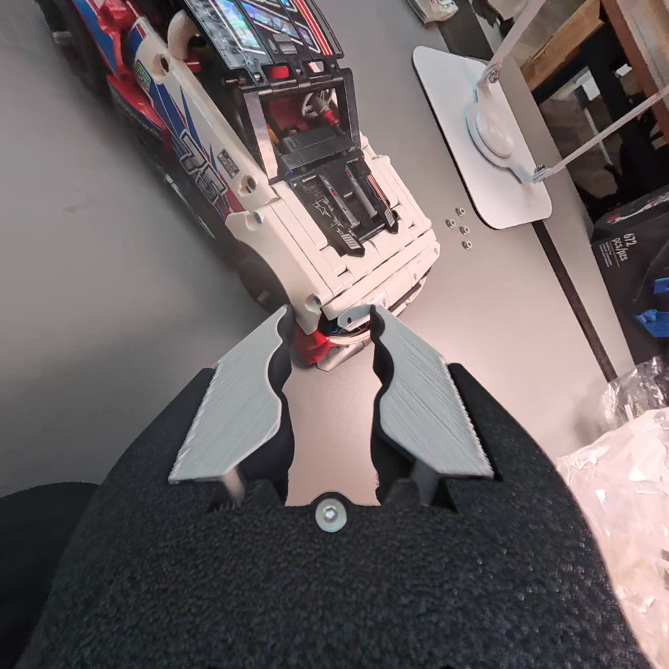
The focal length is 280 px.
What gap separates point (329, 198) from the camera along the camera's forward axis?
149 mm

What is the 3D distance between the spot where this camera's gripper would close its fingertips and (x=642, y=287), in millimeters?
465

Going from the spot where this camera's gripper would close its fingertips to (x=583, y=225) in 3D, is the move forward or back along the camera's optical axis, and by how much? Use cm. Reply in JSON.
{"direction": "forward", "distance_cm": 26.4}

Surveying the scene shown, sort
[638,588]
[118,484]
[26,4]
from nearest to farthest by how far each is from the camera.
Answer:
[118,484], [26,4], [638,588]

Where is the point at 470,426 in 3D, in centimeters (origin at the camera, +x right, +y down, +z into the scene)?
(3.6, 2.4, 7.3)

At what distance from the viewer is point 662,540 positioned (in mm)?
239

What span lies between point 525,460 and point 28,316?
0.197 meters

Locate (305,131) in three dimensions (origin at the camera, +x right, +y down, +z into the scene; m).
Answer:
(-0.015, -0.108, 0.149)

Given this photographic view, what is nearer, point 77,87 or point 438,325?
point 77,87

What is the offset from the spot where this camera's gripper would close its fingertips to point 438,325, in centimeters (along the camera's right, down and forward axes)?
(8.9, 0.7, 8.8)

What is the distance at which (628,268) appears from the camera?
38.1 cm

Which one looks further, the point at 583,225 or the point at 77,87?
the point at 583,225

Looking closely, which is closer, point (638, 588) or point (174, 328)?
point (174, 328)

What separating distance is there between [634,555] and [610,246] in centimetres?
37.2

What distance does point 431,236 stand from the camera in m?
0.182

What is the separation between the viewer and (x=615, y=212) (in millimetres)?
414

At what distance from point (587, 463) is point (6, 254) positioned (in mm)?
413

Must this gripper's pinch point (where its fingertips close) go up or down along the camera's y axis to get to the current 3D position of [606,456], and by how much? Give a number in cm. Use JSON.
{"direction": "down", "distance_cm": 12.4}

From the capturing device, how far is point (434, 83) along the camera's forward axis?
31.4 cm

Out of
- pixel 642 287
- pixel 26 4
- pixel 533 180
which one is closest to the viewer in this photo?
pixel 26 4

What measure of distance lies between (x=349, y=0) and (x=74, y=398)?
0.419m

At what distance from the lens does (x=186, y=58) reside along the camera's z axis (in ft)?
0.429

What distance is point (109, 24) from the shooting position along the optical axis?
12.7cm

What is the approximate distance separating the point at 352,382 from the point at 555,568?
0.147 metres

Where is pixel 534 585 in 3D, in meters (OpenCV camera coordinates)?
(0.031, 0.039, 0.043)

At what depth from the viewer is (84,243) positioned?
0.469 feet

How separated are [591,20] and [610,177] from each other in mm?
1430
